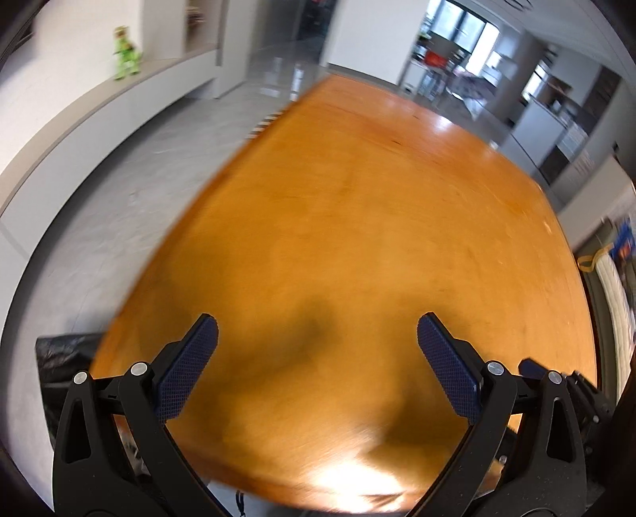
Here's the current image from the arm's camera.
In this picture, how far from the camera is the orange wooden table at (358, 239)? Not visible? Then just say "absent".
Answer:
Roughly 0.210 meters.
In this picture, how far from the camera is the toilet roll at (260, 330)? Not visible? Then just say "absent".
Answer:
absent
